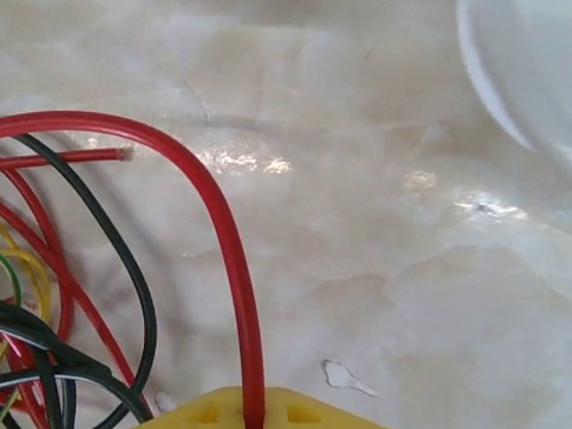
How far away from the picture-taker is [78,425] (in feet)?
0.53

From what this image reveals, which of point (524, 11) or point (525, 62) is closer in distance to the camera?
point (525, 62)

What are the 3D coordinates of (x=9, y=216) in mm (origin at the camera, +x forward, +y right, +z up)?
(153, -81, -1)

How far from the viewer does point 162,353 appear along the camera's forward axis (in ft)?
0.52

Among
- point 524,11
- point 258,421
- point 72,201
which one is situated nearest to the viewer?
point 258,421

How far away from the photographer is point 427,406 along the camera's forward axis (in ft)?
0.50

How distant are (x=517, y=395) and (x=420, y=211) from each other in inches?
2.19

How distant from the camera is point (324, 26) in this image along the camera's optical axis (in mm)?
142

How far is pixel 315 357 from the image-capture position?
15.3 cm

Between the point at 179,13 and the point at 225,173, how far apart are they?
4.5 centimetres

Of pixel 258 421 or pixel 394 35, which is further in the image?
pixel 394 35

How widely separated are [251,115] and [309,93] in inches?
0.65

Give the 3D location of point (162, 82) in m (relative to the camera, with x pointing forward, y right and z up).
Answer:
(0.148, -0.034, 0.037)

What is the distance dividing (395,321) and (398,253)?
0.061ft

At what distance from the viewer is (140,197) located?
0.502ft

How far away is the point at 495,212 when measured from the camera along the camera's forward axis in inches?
5.66

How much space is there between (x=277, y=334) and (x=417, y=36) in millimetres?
87

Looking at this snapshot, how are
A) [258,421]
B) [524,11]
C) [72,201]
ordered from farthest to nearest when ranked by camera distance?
[72,201]
[524,11]
[258,421]

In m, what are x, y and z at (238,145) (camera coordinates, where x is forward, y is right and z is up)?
(0.148, -0.013, 0.019)

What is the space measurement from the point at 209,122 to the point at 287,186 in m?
0.03

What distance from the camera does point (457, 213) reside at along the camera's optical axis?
0.14 metres

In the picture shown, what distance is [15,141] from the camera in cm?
15.4

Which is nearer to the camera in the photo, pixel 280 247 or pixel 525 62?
pixel 525 62
